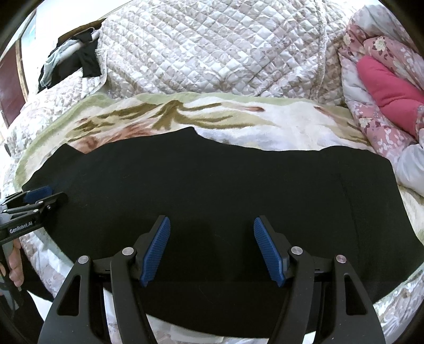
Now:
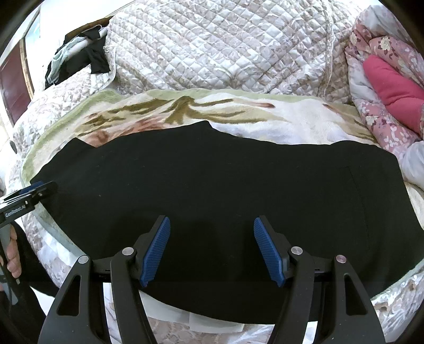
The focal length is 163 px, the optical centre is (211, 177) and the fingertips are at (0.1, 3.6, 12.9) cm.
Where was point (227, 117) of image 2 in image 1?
[214, 122]
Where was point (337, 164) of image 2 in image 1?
[326, 171]
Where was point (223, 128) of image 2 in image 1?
[209, 134]
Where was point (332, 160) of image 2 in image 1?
[323, 166]
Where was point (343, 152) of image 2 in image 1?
[333, 157]
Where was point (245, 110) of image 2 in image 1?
[233, 115]
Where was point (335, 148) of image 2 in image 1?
[325, 154]
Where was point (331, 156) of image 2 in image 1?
[321, 161]
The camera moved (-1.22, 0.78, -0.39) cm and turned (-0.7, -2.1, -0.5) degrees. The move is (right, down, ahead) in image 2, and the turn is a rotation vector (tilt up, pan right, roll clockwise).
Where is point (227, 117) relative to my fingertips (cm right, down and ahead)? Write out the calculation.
Same point in image 1: (214, 122)
Lens distortion: small
With the camera's turn undone = (214, 122) rotated by (0.7, 2.1, 0.5) degrees = (220, 120)
Shift in x = 220 - 227 = -7 px, too small to triangulate
Estimated depth ~ 29.2 cm
Right of the camera ~ 3.1 cm
Down from the camera ~ -11.3 cm
Offset = (right, down, depth) - fingertips = (3.1, -11.3, 29.2) - (0.1, 3.6, 12.9) = (3.0, -14.9, 16.3) cm
Is that point where the fingertips would close? no
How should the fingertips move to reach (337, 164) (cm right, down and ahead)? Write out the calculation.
Same point in image 1: (326, 171)
Lens distortion: too large to triangulate
Estimated depth ~ 14.2 cm
Right of the camera ~ 14.1 cm
Down from the camera ~ -1.4 cm
Offset = (right, down, depth) - fingertips = (14.1, -1.4, 14.2) - (0.1, 3.6, 12.9) = (14.0, -5.0, 1.3) cm
Is that point where the fingertips would close? no
